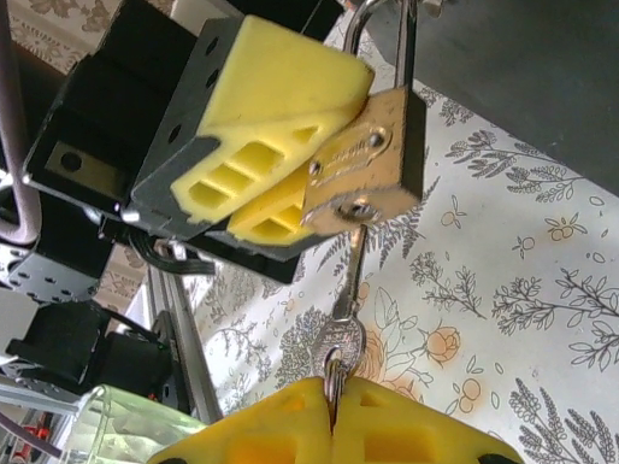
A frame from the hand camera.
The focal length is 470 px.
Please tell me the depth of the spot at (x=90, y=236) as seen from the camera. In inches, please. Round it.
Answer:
The spot at (x=90, y=236) is at a depth of 10 inches.
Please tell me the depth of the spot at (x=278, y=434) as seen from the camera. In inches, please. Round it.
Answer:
The spot at (x=278, y=434) is at a depth of 3 inches.
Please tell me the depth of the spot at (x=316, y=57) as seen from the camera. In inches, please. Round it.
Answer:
The spot at (x=316, y=57) is at a depth of 4 inches.
